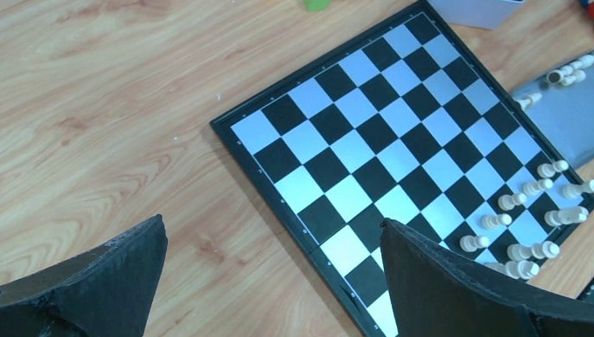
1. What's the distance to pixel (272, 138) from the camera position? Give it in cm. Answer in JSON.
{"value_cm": 37.4}
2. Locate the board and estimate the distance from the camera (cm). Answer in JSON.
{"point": [387, 135], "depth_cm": 40.4}
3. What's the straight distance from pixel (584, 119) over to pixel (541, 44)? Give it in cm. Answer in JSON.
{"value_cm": 11.6}
